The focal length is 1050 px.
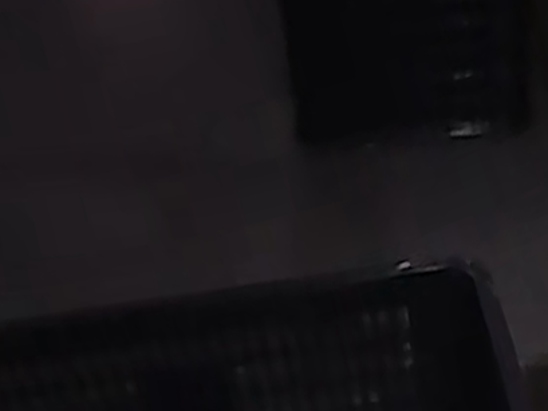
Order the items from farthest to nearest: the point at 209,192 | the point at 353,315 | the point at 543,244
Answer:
the point at 209,192
the point at 543,244
the point at 353,315

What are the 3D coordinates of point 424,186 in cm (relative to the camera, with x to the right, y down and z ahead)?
(23.0, -2.9, 159.9)

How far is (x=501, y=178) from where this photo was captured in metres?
1.58

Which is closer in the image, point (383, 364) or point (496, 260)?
point (383, 364)

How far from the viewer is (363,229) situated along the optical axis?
1.64 meters

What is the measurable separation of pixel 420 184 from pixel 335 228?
0.506 ft

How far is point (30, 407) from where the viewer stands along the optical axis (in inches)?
37.86

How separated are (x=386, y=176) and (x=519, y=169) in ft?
0.67

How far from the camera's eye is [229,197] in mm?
1677

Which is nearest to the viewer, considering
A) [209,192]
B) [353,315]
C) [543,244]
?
[353,315]

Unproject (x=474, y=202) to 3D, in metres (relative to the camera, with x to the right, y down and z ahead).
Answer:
(0.309, -0.005, 1.592)

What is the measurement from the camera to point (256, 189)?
5.491 feet

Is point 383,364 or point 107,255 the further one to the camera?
point 107,255

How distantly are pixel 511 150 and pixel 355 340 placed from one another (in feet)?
2.40

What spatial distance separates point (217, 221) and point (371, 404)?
0.77m

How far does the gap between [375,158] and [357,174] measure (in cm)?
4.2

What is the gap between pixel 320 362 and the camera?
92.6 centimetres

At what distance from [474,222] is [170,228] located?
1.577 feet

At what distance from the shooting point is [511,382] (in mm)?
954

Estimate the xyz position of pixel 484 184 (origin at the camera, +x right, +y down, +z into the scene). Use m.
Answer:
(0.321, -0.034, 1.583)

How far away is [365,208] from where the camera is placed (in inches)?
63.99

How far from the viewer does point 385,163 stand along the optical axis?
1.59m

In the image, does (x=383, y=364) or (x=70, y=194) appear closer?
(x=383, y=364)
